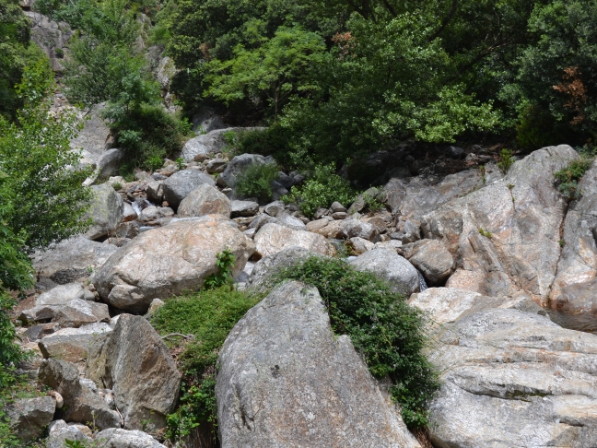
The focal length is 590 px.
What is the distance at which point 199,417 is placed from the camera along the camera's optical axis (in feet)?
24.3

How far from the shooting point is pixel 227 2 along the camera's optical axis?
30.5 metres

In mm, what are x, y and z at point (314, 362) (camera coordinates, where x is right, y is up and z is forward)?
(186, -1605, 6801)

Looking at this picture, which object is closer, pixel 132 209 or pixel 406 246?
pixel 406 246

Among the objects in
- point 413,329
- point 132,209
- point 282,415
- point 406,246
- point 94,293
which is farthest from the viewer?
point 132,209

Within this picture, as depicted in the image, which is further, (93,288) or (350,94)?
(350,94)

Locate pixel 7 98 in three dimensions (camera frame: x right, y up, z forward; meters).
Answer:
(-15.40, 6.66, 30.85)

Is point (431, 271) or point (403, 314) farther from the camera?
point (431, 271)

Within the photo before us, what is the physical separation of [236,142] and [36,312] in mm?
16697

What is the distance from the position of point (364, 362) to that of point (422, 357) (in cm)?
82

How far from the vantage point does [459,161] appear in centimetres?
2073

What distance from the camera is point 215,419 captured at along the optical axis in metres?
7.18

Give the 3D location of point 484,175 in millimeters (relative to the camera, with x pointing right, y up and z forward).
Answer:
(5900, 1538, 18777)

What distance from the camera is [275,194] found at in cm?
2221

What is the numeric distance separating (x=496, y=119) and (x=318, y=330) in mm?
14798

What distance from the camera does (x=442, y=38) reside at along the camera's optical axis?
2349cm

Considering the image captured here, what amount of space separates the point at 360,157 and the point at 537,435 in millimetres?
15385

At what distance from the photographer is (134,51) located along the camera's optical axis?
36609mm

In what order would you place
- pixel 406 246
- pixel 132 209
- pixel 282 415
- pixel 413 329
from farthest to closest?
pixel 132 209 > pixel 406 246 > pixel 413 329 > pixel 282 415

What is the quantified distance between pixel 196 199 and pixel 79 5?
937 centimetres

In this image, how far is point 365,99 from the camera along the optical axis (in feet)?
67.7

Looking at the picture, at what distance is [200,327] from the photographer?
8.39 metres

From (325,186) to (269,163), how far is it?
3.41 metres
